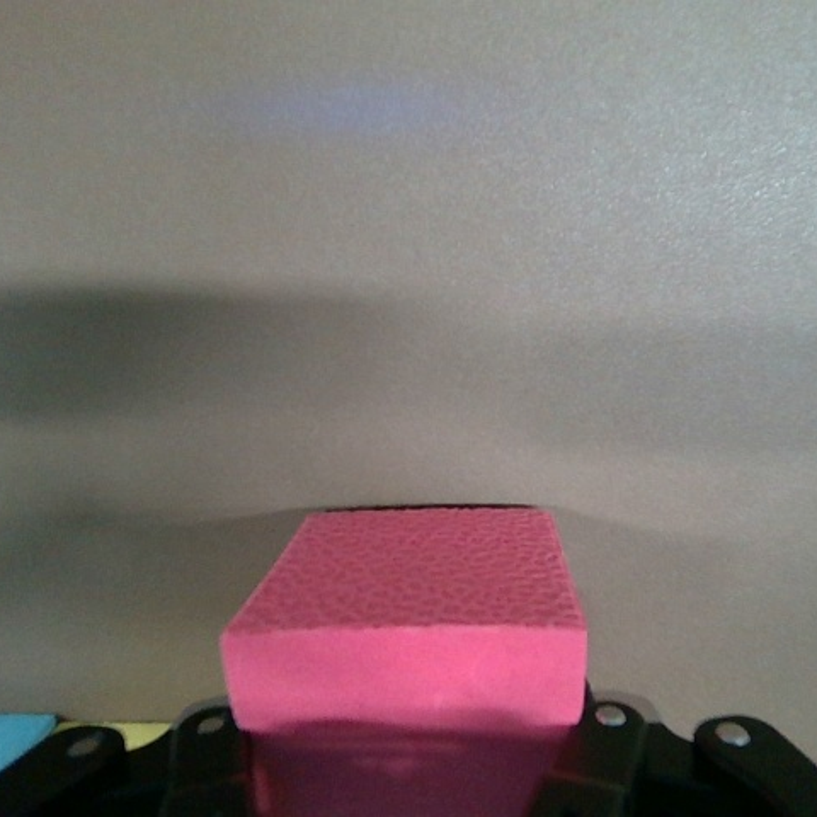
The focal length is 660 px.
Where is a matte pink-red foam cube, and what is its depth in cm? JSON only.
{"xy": [424, 617], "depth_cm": 10.6}
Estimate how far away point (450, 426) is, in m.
0.164
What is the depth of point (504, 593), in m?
0.115
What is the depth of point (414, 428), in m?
0.164
